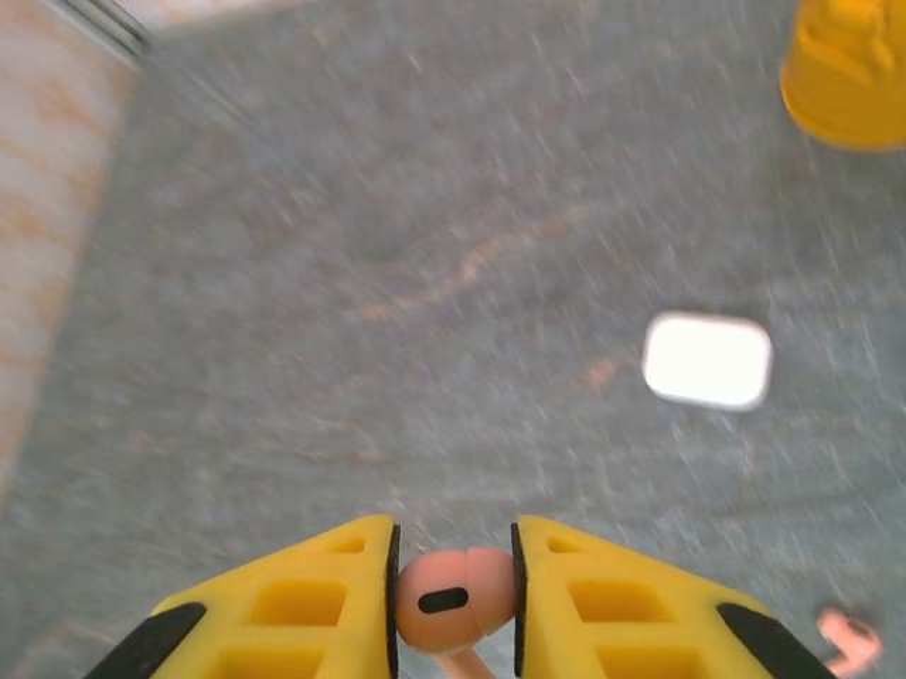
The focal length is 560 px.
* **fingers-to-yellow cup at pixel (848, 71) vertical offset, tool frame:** up 0.071 m
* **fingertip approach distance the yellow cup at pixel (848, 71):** 0.208 m
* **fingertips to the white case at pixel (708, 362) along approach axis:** 0.175 m
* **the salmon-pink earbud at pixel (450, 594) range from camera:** 0.085 m
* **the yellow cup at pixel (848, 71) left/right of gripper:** right
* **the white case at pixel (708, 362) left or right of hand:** right
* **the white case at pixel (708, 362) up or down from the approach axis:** down
